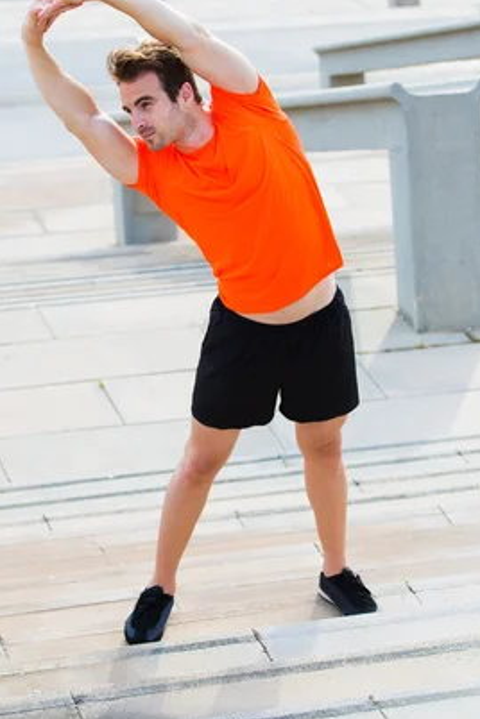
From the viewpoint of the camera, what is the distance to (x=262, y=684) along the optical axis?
4.17 m

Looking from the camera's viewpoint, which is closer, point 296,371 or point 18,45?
point 296,371

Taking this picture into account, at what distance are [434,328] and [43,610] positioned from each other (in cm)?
322

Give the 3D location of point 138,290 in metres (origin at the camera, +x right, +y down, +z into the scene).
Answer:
(-0.49, -0.33, 8.36)

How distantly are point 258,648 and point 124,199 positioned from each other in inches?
209

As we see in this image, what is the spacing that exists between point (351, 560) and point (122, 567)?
2.35 feet

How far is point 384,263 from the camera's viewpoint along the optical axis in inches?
339

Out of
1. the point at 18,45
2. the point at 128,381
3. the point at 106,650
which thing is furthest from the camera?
the point at 18,45

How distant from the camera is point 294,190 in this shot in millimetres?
4496

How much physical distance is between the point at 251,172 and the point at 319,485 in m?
1.01

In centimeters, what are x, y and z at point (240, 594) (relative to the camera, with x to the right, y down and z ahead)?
(0, 70, 515)

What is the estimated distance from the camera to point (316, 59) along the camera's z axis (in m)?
15.1

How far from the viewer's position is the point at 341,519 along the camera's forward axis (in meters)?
5.02

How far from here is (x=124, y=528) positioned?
5.84 meters

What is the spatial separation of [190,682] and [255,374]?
2.95 ft

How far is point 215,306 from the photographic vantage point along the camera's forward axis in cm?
474

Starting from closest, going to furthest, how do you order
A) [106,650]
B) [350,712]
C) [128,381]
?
[350,712]
[106,650]
[128,381]

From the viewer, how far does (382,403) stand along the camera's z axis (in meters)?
7.02

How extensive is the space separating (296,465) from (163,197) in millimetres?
2158

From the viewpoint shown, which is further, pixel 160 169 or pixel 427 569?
pixel 427 569

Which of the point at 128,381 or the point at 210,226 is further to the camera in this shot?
the point at 128,381

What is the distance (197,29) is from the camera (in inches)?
172

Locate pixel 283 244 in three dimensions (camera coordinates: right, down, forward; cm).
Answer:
(11, -30, 451)
